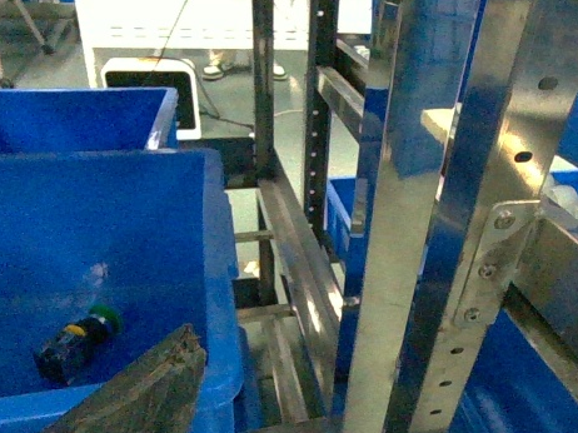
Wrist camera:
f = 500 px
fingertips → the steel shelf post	27.7 cm.
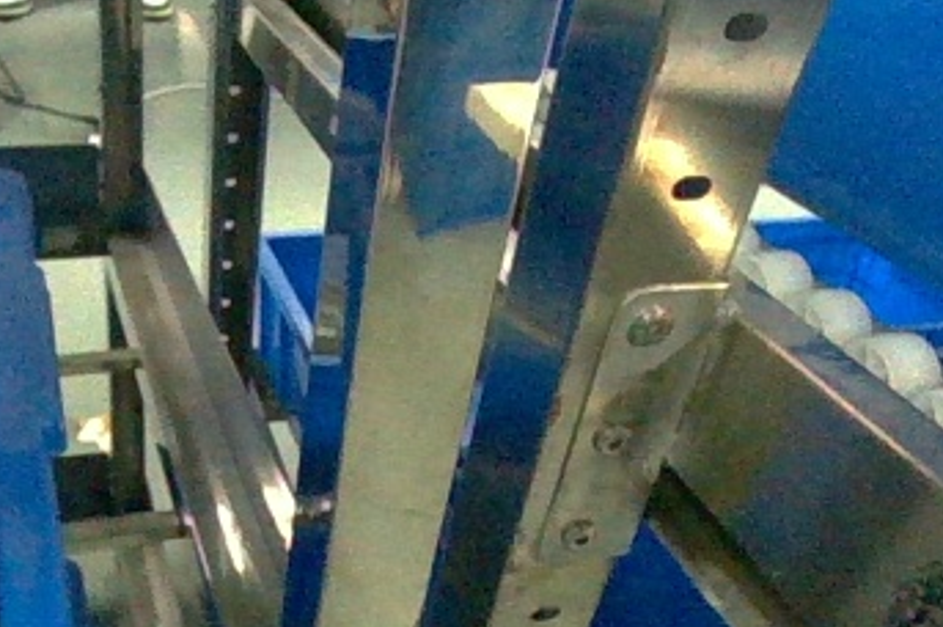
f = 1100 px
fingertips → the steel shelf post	25.7 cm.
